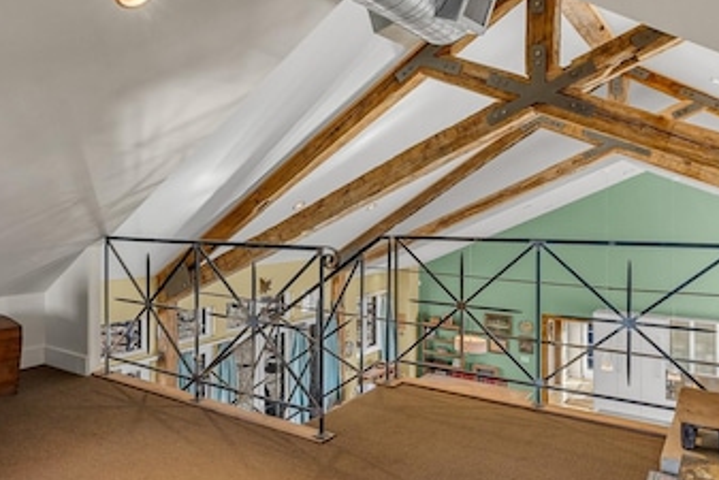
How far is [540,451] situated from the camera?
3450mm

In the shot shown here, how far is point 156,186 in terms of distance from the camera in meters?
4.10

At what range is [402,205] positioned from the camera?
26.8 feet

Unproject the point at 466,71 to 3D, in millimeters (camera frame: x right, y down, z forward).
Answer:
(730, -1223, 4826)

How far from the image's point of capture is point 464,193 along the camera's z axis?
835cm

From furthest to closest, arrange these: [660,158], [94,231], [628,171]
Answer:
[628,171], [660,158], [94,231]

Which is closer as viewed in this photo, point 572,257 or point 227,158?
point 227,158

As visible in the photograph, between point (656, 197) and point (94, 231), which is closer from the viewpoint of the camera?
point (94, 231)

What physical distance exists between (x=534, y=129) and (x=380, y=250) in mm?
3159

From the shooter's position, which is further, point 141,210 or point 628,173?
point 628,173

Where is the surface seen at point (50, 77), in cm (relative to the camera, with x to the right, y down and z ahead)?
(-134, -70, 257)

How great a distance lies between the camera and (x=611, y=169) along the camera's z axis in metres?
9.51

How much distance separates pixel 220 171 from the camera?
4569 mm

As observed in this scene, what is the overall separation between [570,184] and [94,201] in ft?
25.0

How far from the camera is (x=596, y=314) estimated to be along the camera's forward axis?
1004 cm

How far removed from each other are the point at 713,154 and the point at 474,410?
2.46 m

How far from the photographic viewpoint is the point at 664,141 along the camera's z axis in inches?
192

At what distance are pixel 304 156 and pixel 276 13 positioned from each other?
2.21m

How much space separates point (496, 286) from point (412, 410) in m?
7.52

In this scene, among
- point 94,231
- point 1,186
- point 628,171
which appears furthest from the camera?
point 628,171

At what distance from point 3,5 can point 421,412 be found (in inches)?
121

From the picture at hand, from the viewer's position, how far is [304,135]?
4.98m

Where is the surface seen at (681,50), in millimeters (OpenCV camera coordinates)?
(2006, -1220, 4518)
